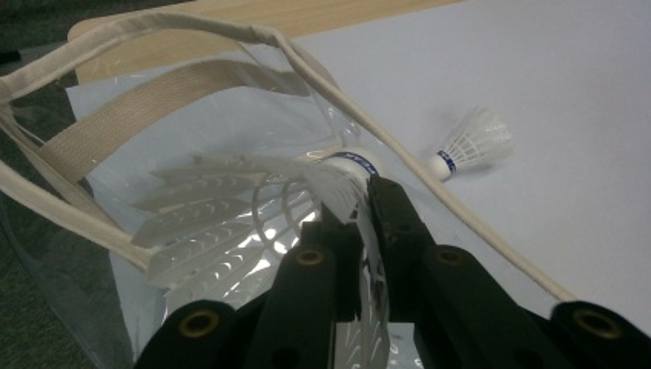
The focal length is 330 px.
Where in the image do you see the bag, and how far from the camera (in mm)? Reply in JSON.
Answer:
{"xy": [191, 80], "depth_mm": 221}

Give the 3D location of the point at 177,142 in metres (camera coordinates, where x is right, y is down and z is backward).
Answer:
(-0.141, -0.040, -0.316)

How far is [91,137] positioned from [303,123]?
0.187 m

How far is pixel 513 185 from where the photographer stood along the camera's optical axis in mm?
360

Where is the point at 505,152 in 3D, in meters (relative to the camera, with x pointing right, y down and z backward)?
(0.175, -0.031, -0.323)

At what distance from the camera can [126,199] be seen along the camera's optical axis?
0.973ft

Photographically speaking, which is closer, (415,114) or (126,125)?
(126,125)

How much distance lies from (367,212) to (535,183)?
34.1 cm

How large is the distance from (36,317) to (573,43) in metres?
1.269

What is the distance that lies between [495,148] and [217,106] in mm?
273

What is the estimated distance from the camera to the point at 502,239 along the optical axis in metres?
0.337

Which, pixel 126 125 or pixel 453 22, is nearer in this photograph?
pixel 126 125

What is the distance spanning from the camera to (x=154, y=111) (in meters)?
0.222

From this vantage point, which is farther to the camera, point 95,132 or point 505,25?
point 505,25

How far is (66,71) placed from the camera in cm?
18.3

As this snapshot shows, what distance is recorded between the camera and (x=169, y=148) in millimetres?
314

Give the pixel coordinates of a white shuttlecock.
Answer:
(232, 208)

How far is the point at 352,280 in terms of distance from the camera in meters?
0.082

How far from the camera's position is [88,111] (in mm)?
309
